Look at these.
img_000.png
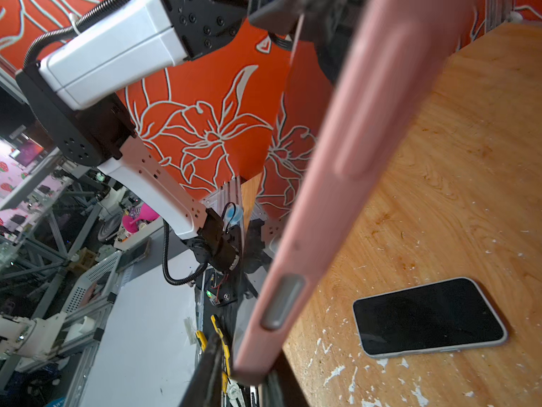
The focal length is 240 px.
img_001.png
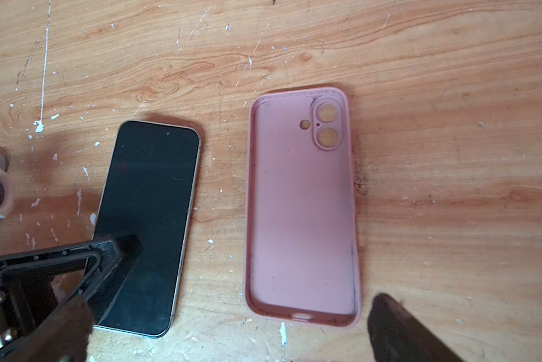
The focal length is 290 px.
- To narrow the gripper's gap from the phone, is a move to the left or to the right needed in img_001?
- left
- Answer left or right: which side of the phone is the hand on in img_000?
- left
